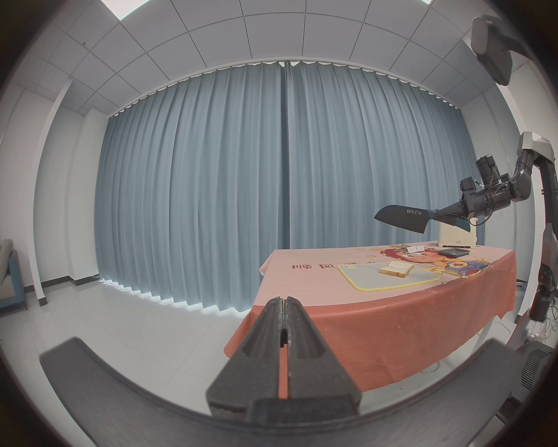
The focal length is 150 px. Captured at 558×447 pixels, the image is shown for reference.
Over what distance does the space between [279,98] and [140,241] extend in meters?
2.192

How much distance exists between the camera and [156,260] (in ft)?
4.445

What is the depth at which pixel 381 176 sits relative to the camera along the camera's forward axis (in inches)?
49.32

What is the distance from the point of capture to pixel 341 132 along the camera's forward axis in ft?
4.212

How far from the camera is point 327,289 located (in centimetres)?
30.9

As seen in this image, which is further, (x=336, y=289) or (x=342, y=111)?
(x=342, y=111)

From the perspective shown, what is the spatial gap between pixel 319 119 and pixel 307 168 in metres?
0.553

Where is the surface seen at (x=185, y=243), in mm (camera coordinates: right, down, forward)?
(-917, 210, 1350)

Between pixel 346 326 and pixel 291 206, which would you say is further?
pixel 291 206

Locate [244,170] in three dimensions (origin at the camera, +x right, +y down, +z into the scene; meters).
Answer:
(-0.308, -0.471, 1.309)

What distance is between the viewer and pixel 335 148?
50.20 inches

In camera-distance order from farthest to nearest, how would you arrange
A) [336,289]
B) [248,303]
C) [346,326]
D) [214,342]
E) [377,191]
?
[248,303]
[377,191]
[214,342]
[336,289]
[346,326]

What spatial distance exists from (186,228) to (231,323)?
99.1 cm

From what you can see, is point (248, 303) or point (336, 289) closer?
point (336, 289)

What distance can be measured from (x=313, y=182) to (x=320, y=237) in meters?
0.487

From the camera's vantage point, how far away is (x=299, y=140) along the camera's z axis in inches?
50.81

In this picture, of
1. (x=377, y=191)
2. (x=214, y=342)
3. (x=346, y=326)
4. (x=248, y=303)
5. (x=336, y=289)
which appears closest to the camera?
(x=346, y=326)

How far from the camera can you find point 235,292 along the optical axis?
1348 mm

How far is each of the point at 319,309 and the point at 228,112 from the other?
70.34 inches

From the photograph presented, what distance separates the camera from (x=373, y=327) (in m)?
0.201

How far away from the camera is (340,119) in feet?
4.200

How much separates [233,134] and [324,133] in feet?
2.874

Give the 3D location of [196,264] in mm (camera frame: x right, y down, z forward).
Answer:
(-809, 411, 1357)
